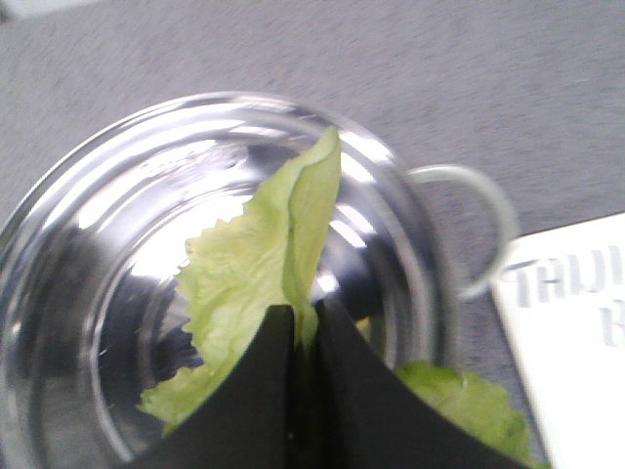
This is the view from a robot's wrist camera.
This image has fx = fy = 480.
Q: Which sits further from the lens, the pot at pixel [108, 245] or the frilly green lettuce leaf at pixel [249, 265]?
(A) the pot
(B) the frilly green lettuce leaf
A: (A)
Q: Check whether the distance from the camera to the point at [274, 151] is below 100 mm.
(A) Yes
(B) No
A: (B)
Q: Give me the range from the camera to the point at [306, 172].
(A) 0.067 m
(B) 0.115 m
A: (B)
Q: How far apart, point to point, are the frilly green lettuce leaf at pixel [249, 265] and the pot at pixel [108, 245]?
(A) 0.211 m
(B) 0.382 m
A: (A)
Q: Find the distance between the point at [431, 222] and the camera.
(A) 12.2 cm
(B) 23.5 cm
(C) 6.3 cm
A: (B)
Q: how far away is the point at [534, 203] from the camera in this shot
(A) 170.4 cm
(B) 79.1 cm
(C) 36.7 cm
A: (C)
